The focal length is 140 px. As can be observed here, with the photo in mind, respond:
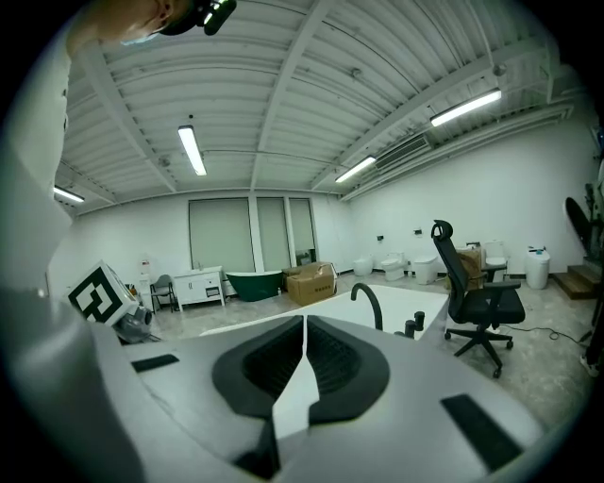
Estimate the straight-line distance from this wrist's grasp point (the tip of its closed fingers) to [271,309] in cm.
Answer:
256.8

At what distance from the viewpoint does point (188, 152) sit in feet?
4.881

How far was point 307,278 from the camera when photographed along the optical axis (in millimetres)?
2528

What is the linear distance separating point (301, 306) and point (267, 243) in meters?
1.951

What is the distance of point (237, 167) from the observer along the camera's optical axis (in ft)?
8.948

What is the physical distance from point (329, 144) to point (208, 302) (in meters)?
4.290

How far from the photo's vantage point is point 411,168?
2.647 m

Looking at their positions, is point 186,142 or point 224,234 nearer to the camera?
point 186,142

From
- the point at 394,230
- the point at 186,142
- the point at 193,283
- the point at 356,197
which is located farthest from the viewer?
the point at 356,197

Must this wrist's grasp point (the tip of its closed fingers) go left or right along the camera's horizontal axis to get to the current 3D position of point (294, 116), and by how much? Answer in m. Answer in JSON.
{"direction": "left", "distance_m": 0.118}

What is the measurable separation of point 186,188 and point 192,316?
9.438ft

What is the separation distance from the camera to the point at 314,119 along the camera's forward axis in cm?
177.2

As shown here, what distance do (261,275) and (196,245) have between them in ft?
5.957

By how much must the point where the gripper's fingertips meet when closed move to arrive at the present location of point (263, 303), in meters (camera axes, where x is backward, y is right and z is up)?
(-2.579, -0.785, -1.127)

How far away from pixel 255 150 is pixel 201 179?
167.5cm

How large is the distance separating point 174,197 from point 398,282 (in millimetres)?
5689

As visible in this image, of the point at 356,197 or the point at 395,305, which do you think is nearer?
the point at 395,305

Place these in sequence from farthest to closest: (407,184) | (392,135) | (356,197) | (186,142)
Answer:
(356,197) → (407,184) → (392,135) → (186,142)

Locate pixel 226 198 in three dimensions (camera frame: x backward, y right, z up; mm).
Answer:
(-3346, -1979, 1190)

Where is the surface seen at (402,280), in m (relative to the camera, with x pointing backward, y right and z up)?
(-2.794, 2.237, -0.818)

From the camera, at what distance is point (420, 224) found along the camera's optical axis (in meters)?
2.758

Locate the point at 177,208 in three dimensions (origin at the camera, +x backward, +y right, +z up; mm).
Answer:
(-2784, -3084, 898)

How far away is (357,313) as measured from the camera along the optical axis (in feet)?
3.683

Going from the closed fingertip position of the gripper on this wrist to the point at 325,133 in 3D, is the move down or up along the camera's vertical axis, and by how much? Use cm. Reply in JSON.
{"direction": "up", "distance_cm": 199.6}

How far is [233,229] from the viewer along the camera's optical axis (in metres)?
3.381

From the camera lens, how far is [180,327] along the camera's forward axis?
166.2 centimetres
